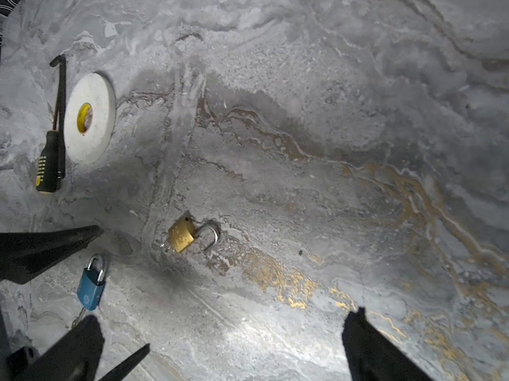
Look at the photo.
* **the blue padlock at pixel <91, 290> side-to-side offset from the fingertips:** 15.7cm to the left.
* **the blue padlock at pixel <91, 290> forward offset from fingertips along the gripper's axis:** 16.3cm.
